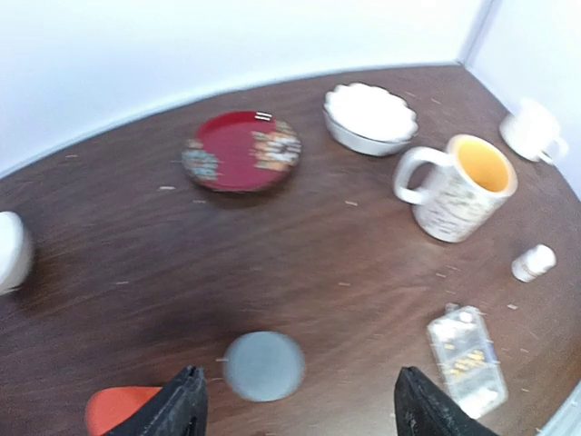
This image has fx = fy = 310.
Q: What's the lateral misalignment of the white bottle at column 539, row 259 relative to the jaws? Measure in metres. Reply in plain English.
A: 0.321 m to the right to line up with the white bottle at column 539, row 259.
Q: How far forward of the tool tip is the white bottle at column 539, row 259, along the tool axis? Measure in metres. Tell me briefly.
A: Around 0.216 m forward.
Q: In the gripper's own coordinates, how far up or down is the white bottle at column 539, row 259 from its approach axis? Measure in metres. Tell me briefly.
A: Move the gripper 0.086 m down.
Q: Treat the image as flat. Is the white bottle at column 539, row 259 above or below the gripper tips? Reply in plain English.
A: In the image, the white bottle at column 539, row 259 is above the gripper tips.
